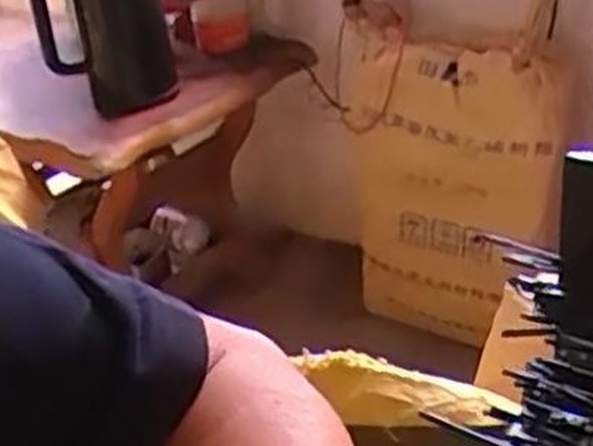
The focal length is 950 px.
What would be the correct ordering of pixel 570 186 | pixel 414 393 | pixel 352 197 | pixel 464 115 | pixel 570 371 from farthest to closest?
pixel 352 197
pixel 464 115
pixel 414 393
pixel 570 186
pixel 570 371

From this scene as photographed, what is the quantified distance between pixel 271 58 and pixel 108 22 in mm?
295

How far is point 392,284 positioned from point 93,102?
597 millimetres

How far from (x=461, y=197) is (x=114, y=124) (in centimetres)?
57.3

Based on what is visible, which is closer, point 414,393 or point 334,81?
point 414,393

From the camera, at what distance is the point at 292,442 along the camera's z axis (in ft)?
0.955

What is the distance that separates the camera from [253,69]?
1.709m

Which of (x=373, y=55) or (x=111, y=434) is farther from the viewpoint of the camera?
(x=373, y=55)

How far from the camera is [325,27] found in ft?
5.567

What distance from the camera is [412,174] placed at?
153.8 cm

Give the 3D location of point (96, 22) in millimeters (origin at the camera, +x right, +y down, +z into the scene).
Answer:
(-316, -317, 1530)

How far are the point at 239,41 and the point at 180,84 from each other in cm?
20.8

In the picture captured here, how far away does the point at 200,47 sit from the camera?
5.709ft

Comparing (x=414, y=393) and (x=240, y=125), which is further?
(x=240, y=125)

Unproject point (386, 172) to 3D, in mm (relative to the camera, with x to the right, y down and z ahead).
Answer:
(155, -86, 1632)

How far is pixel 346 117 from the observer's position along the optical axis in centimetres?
162.8

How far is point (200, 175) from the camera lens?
195.9 cm

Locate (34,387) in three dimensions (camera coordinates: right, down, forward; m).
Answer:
(-0.077, 0.049, 0.284)

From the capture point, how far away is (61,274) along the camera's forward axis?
0.974 feet

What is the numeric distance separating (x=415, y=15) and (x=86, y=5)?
527mm

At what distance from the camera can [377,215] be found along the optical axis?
1.694 metres

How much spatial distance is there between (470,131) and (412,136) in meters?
0.115

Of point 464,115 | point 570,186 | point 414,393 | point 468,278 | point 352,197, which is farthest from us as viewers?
point 352,197
